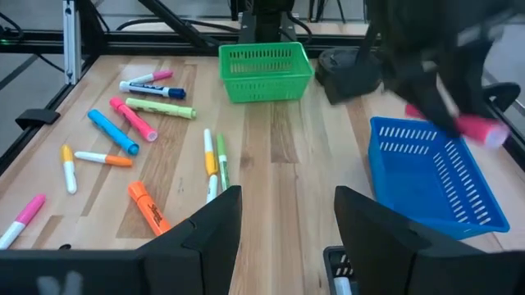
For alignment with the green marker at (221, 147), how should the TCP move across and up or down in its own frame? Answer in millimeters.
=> Shift 70 mm to the left and 77 mm down.
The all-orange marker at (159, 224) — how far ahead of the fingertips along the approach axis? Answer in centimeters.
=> About 14.8 cm along the axis.
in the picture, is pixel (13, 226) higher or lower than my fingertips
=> Pixel (13, 226) is lower in the picture.
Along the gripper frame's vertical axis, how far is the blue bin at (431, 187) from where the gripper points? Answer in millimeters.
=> The up/down move of the end effector in its own frame that lines it up with the blue bin at (431, 187) is 116 mm down.
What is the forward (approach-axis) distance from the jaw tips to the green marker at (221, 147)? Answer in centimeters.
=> 26.3 cm more.
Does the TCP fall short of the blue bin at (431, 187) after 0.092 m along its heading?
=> Yes.
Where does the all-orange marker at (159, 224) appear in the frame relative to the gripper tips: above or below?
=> In the frame, the all-orange marker at (159, 224) is below the gripper tips.
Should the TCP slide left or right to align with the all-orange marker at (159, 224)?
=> It's left for the all-orange marker at (159, 224).
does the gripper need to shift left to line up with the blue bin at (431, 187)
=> No.
